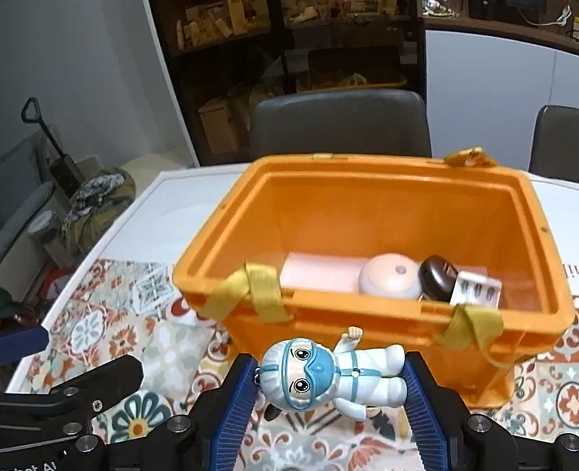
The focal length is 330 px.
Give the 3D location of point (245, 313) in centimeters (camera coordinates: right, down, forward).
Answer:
(-3.3, 5.6, 23.4)

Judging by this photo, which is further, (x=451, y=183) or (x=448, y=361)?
(x=451, y=183)

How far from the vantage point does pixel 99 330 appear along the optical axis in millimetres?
422

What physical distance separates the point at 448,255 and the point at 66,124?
219.2 centimetres

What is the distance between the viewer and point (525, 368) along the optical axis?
25.2 centimetres

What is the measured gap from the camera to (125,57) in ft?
4.376

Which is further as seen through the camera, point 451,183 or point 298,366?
point 451,183

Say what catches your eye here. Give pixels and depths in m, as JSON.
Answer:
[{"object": "small white box", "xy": [475, 290], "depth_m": 0.280}, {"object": "orange crate", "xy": [377, 326], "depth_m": 0.201}]

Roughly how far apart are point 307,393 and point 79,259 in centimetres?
142.5

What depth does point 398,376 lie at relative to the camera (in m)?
0.106

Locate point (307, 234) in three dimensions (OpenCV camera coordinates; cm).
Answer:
(2.2, -0.1, 40.5)

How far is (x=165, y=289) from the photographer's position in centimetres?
45.6

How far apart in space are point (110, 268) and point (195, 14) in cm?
102.7

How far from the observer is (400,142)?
62.1 cm

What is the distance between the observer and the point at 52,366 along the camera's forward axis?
388 mm

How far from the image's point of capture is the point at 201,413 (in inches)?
3.06

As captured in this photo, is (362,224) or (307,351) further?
(362,224)

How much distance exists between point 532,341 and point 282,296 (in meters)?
0.169
